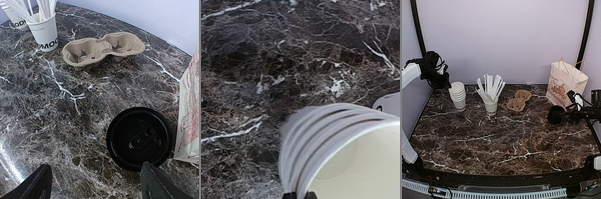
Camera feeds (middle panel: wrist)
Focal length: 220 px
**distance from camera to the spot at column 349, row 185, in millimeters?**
Looks like 156mm.

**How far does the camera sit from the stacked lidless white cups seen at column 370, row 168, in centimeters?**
It's 15.0cm away.

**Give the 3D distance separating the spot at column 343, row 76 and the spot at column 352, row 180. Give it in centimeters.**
Straight line: 20.6cm.

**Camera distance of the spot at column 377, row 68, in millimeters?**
360mm or so.

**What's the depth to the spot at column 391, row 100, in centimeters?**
That's 30.6cm.

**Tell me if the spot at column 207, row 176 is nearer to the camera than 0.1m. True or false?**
false

